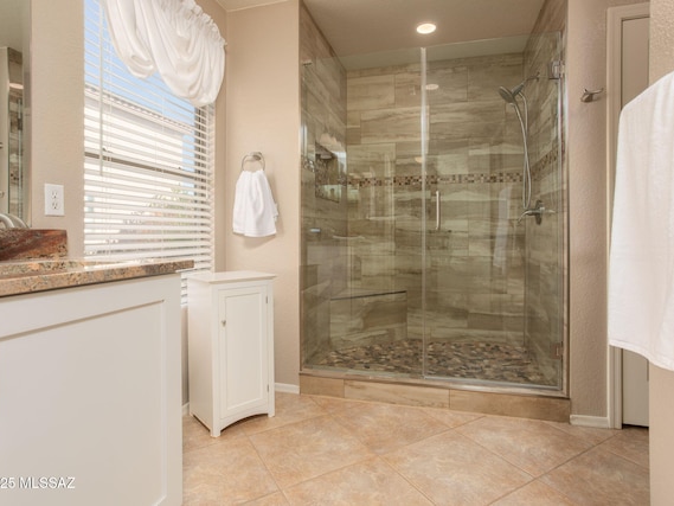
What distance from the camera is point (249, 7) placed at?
7.91 feet

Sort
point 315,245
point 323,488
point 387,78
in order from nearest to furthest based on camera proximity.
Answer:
point 323,488
point 315,245
point 387,78

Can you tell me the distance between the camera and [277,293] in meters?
2.41

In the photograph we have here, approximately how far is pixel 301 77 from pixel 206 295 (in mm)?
1553

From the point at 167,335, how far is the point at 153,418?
9.7 inches

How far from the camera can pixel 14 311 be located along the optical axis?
2.42ft

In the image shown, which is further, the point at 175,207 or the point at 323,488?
the point at 175,207

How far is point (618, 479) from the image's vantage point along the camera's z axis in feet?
4.69

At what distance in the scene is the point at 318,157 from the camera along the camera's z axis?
8.80 ft

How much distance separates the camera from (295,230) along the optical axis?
7.83ft

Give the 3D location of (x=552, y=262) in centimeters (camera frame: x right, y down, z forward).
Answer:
(132, 6, 212)

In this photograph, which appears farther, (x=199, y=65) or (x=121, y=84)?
(x=199, y=65)

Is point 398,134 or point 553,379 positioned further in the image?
point 398,134

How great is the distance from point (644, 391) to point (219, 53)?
10.3 ft

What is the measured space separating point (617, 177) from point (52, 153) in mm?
1980

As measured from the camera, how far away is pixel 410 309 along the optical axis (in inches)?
116

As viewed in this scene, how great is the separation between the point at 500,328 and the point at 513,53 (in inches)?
86.8

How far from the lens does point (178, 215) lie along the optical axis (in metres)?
2.12

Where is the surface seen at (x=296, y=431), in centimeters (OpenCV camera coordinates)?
(-21, 93, 186)

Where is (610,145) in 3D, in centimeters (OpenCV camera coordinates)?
(144, -56, 181)

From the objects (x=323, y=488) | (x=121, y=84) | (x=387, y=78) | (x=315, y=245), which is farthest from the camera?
(x=387, y=78)

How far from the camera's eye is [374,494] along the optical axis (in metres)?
1.37

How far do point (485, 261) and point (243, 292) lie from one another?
201 centimetres
